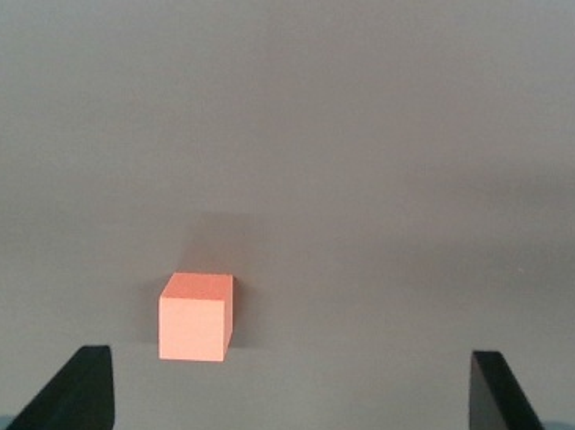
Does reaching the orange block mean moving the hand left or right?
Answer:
left
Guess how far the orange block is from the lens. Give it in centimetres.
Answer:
56.0 cm
